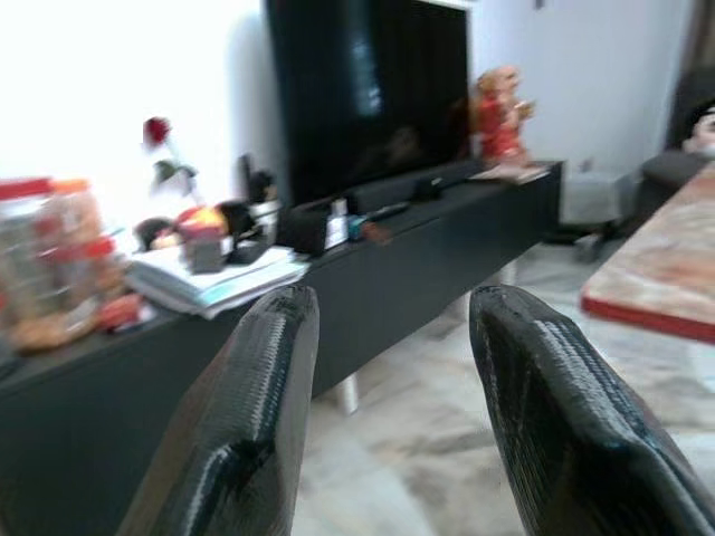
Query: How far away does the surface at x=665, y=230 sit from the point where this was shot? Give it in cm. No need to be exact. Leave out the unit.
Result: 51
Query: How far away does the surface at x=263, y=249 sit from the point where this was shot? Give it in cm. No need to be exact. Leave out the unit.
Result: 93
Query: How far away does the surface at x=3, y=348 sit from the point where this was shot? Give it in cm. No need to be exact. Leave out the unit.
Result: 68
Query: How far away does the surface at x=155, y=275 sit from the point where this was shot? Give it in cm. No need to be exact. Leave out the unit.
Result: 87
